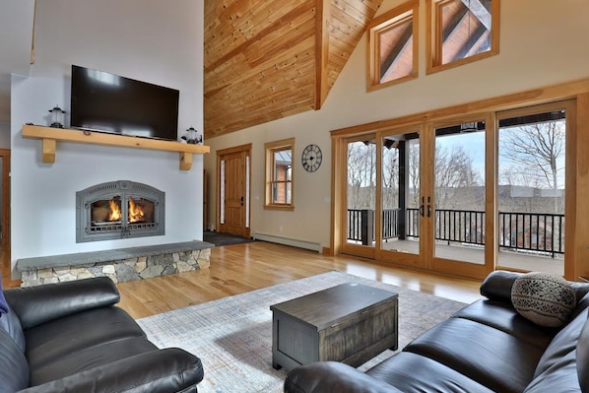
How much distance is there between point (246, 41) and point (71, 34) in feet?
9.36

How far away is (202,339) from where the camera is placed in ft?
7.84

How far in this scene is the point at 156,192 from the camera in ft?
14.7

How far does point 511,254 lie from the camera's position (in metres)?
4.11

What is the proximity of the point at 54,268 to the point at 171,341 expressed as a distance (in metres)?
2.06

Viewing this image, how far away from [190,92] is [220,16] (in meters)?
1.92

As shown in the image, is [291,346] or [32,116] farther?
[32,116]

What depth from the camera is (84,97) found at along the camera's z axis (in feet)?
12.1

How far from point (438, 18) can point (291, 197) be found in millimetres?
4093

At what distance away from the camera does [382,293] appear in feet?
7.52

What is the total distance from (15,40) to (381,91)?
459 centimetres

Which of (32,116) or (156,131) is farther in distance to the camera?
(156,131)

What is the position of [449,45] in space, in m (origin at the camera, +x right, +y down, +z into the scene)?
(2.23, -2.17, 4.41)

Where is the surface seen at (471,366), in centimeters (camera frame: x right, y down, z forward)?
(73, 71, 128)

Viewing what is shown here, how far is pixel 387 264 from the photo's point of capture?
4925 millimetres

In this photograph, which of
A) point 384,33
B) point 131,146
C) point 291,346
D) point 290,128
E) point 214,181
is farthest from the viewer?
point 214,181

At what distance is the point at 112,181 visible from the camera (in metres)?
4.09

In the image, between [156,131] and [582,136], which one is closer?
[582,136]

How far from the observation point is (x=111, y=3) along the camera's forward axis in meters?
4.02

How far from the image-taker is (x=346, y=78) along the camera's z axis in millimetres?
5545

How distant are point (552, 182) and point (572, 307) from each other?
2709 mm

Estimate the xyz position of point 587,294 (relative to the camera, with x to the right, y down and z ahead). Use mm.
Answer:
(1480, 497, 1573)

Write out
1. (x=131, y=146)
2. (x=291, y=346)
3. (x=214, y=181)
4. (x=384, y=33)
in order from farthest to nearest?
1. (x=214, y=181)
2. (x=384, y=33)
3. (x=131, y=146)
4. (x=291, y=346)
